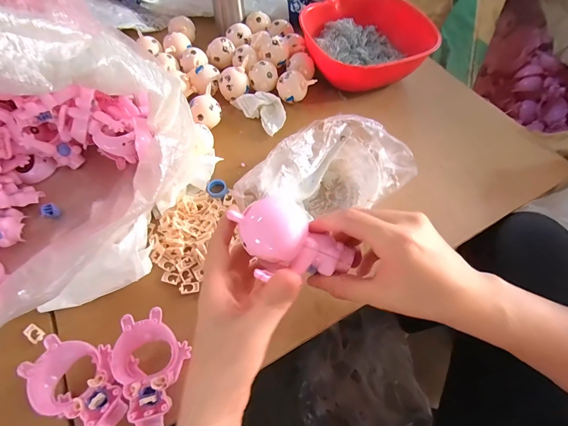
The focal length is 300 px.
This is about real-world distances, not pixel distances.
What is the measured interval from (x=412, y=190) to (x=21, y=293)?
1.560ft

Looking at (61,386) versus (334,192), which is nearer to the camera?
(61,386)

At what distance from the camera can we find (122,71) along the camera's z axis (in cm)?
28.5

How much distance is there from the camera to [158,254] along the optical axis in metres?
0.374

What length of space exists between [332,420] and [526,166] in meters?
0.587

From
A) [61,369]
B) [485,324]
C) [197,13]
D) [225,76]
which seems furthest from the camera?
[197,13]

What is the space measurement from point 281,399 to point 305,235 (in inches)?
23.02

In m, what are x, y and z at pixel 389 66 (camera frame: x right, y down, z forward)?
(0.154, -0.213, 0.439)

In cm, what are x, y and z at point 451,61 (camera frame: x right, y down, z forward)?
(32.1, -29.0, 58.1)

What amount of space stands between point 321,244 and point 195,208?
0.728 ft

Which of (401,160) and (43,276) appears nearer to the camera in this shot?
(43,276)

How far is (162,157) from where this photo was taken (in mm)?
339

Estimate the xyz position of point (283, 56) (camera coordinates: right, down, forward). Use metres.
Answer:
(-0.001, -0.260, 0.503)

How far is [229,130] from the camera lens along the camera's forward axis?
0.488m

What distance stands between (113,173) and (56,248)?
0.529ft

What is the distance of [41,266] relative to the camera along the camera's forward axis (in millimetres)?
308

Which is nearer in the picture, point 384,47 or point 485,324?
point 485,324

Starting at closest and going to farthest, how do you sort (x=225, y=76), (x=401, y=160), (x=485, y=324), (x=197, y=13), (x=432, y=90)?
(x=485, y=324) < (x=401, y=160) < (x=225, y=76) < (x=432, y=90) < (x=197, y=13)

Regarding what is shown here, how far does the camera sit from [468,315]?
0.214 metres

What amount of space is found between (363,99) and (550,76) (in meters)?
0.508

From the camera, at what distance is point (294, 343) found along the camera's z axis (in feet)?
1.102

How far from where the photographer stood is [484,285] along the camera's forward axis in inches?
8.84

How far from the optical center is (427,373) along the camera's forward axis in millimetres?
660
